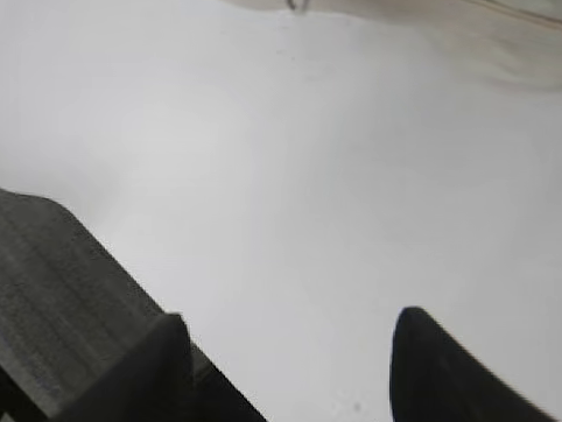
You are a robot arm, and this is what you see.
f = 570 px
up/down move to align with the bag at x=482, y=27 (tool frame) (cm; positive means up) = 5.5
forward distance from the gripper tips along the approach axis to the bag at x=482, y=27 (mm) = 147
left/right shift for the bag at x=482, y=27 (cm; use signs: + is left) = -8.0
